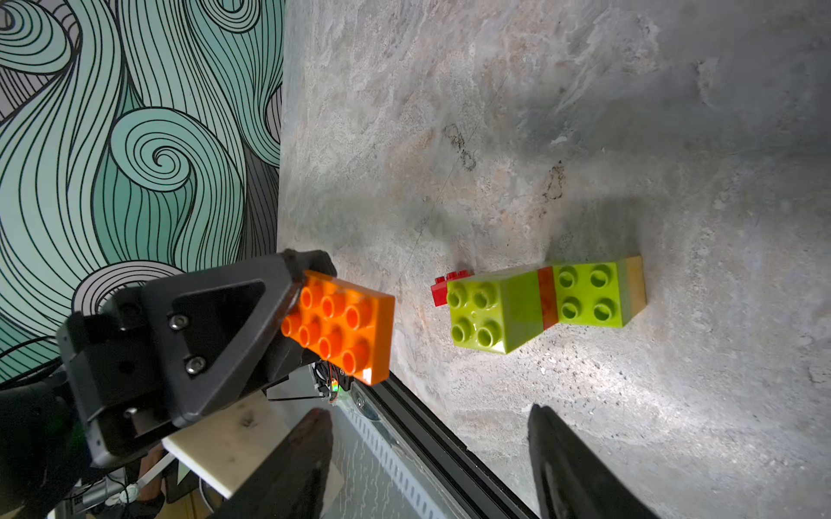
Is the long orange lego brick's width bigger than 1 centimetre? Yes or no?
yes
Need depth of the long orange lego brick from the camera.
11.8 centimetres
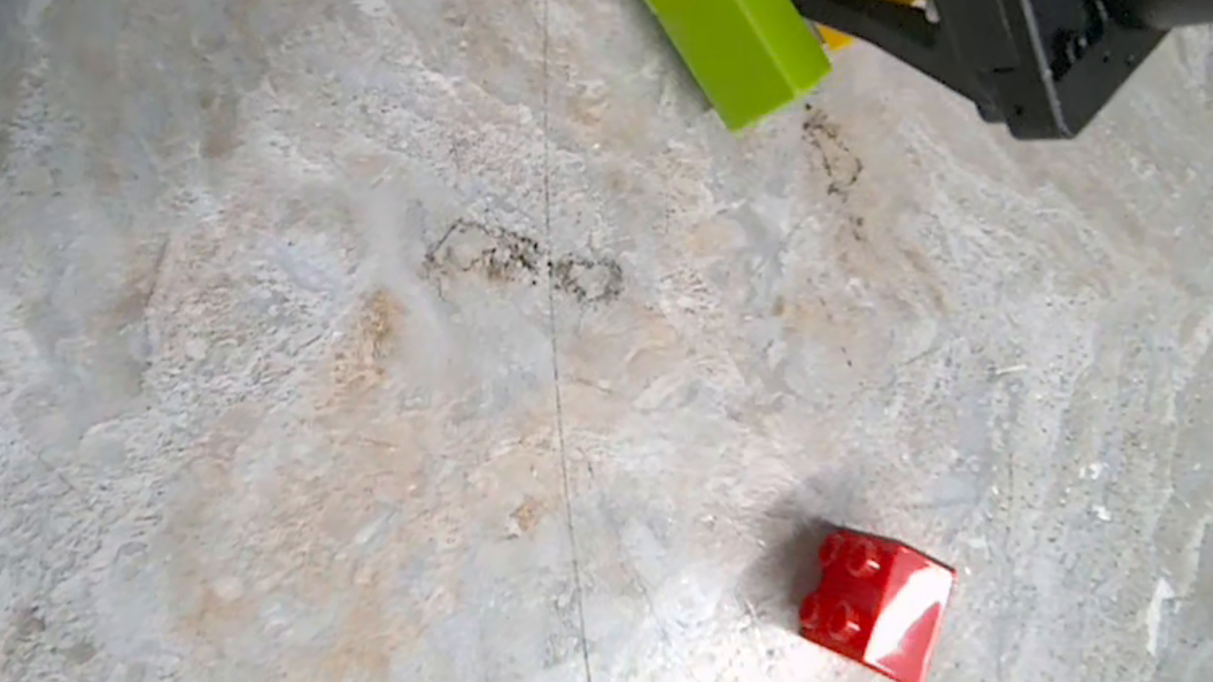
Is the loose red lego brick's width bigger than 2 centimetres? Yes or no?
yes
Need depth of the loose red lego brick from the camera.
28.5 centimetres
